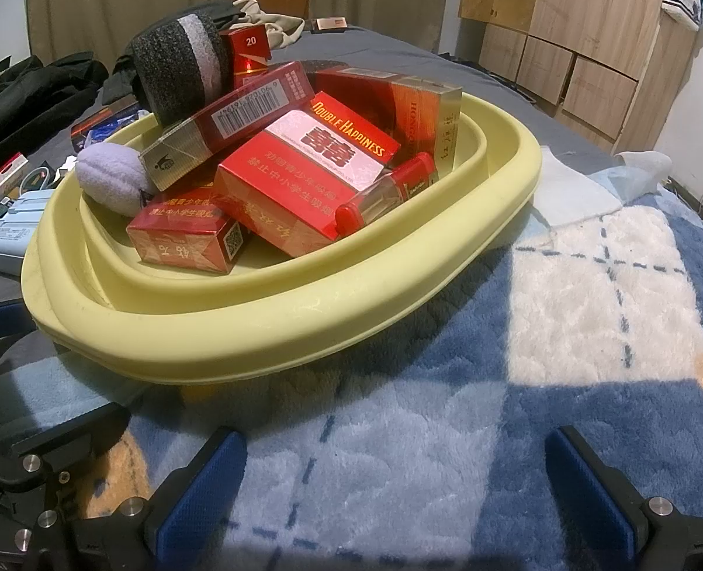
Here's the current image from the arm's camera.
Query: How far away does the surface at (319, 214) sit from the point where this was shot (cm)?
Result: Maybe 16 cm.
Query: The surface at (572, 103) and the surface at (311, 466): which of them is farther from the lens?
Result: It would be the surface at (572, 103).
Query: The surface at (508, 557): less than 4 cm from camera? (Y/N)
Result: N
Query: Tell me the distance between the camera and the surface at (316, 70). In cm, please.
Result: I'd say 23 cm.
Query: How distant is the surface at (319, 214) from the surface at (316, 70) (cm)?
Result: Somewhere around 14 cm.
